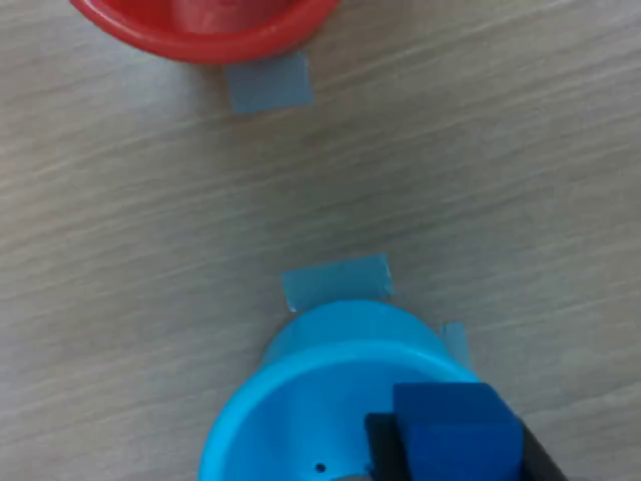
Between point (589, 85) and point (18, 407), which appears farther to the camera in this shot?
point (18, 407)

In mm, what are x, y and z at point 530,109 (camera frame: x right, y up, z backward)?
(80, 51, -235)

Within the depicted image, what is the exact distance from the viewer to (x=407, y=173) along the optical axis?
242 millimetres

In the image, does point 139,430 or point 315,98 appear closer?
point 315,98

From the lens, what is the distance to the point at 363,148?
24.0 cm

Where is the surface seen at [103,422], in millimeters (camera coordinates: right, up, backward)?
(-93, -77, -265)

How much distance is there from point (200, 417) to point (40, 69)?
0.15 metres

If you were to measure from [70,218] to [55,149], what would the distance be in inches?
1.10

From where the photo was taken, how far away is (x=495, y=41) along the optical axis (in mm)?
231

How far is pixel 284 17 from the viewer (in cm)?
16.1

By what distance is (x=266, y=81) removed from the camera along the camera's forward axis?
0.24 meters

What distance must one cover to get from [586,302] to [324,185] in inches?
4.56

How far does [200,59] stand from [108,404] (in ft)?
0.54

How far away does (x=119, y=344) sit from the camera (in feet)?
0.85

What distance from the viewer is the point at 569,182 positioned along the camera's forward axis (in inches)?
9.46

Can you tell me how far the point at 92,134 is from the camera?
0.24m

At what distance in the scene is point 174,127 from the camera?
24.1 cm

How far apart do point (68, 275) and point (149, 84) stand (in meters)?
0.09

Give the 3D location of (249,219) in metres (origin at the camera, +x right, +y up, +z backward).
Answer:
(-0.028, 0.009, -0.247)

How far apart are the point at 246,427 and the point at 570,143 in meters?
0.16
